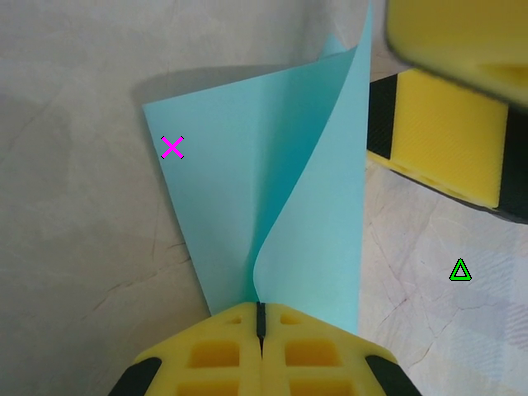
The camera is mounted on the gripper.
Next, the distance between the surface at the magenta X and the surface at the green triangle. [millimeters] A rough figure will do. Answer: 213 mm
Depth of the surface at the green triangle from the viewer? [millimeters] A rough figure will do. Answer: 212 mm
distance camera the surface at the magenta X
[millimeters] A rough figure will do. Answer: 75 mm
